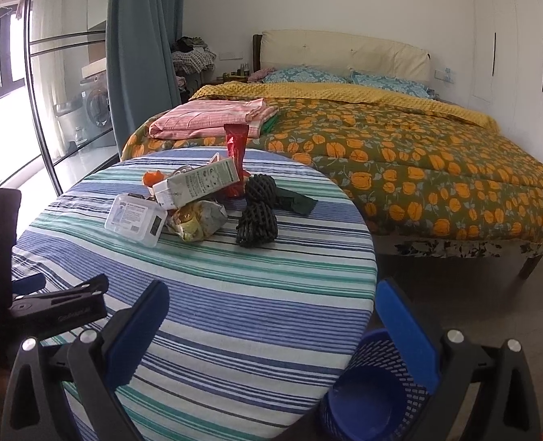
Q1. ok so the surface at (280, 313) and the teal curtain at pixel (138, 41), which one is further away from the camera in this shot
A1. The teal curtain at pixel (138, 41).

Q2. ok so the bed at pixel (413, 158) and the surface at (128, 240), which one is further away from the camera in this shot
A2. The bed at pixel (413, 158).

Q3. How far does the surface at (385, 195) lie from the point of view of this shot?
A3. Approx. 53.8 centimetres.

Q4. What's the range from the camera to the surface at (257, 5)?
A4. Approx. 177.2 centimetres.

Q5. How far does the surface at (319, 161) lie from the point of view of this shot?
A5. Approx. 57.7 centimetres.

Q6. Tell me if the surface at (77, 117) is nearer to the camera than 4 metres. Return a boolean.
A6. True

